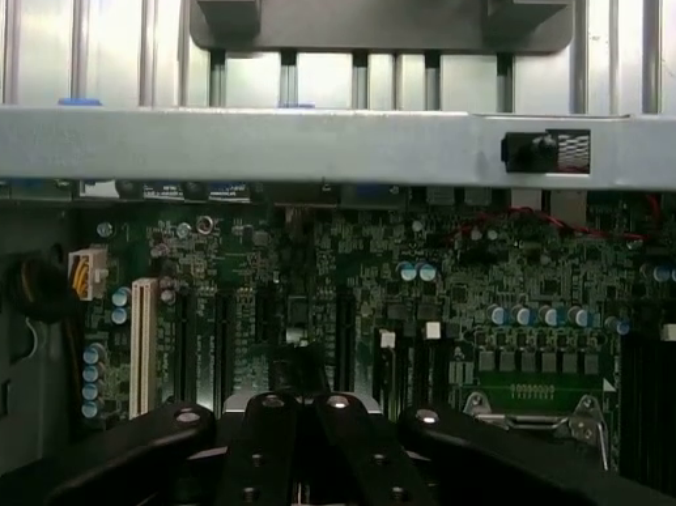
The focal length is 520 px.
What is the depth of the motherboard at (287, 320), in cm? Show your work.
Actual size ≈ 27.4 cm
Edge pixels: (85, 315), (630, 331)
Apparent size = √((630 - 85)² + (331 - 315)²) = 545 px
Distance from the camera = focal length · actual size / apparent size = 520 · 27.4 / 545 = 26.1 cm
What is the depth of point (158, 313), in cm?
26.5
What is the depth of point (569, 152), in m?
0.114
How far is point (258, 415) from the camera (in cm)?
10.5
